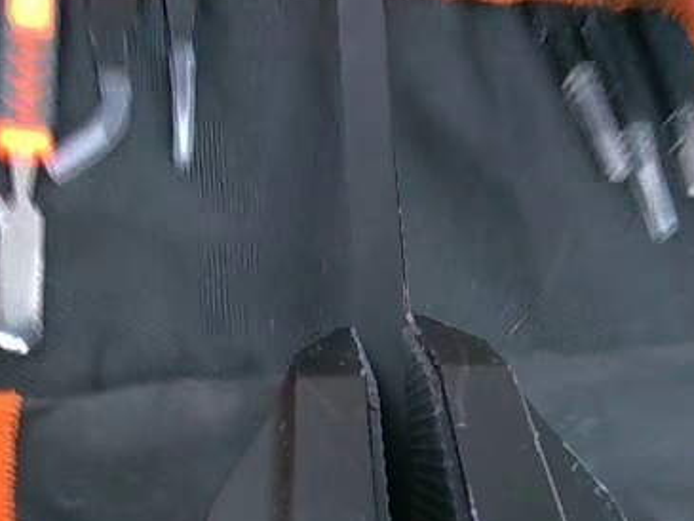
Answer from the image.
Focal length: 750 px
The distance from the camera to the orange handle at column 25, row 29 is 14.3 cm.
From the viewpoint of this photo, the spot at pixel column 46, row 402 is 11.6 cm away.
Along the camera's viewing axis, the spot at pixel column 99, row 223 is 13.3 cm out.
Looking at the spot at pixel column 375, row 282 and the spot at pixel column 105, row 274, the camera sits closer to the spot at pixel column 375, row 282.
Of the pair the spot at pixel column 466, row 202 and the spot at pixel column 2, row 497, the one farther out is the spot at pixel column 466, row 202.
